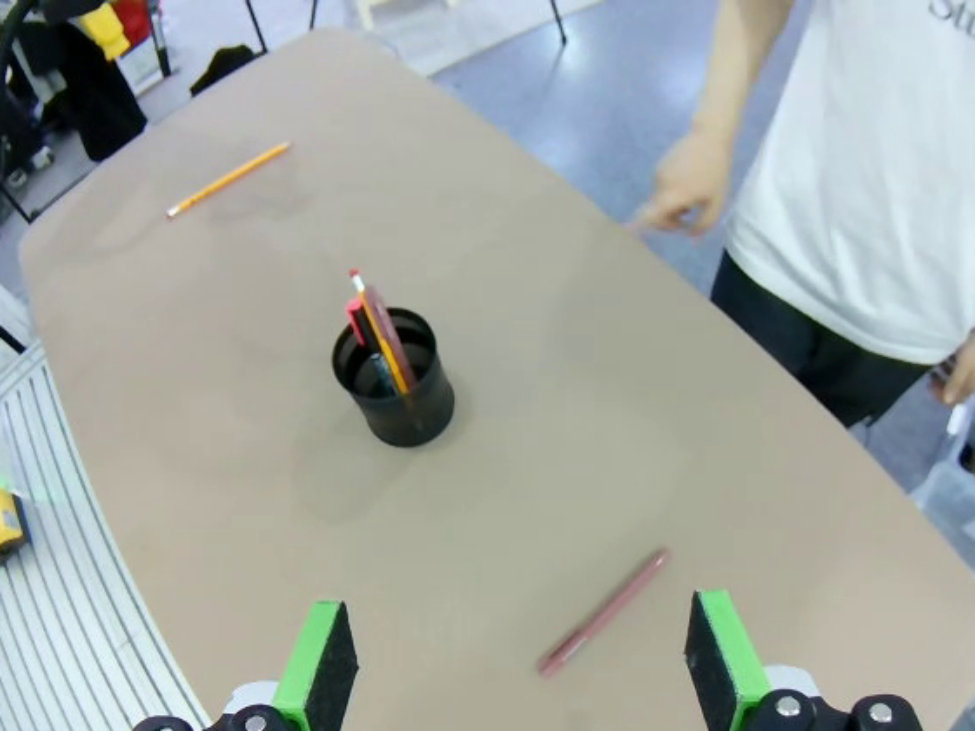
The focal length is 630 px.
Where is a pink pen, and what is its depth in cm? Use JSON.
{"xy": [658, 557], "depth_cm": 49.4}
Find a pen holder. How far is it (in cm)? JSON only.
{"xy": [411, 418], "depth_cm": 50.2}
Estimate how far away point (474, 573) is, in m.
0.504
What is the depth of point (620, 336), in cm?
57.7
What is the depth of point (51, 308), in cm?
65.0
